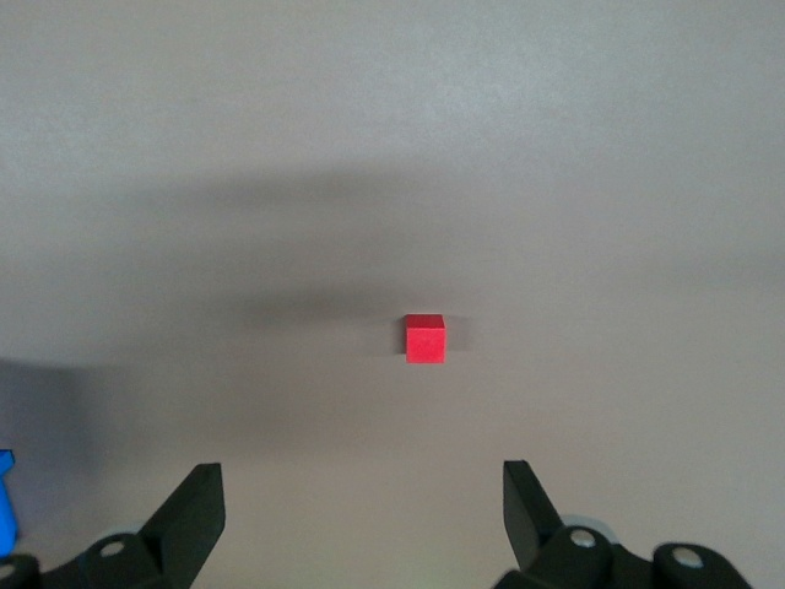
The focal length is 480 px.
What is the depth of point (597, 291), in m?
0.45
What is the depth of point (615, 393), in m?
0.49
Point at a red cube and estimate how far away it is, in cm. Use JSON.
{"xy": [426, 331], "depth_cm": 42.9}
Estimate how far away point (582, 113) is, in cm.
39.9
